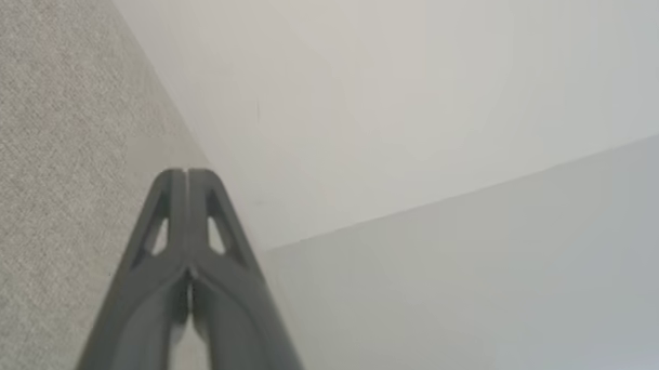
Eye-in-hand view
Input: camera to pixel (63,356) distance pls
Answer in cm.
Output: Roughly 20.5 cm.
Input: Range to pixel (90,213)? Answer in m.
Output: About 0.252 m from the camera.
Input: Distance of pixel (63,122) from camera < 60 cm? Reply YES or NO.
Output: YES
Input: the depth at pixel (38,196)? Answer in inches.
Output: Maybe 8.5 in.
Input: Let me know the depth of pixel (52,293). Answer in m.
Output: It's about 0.208 m away.
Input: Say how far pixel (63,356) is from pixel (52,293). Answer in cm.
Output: I get 2.5 cm.
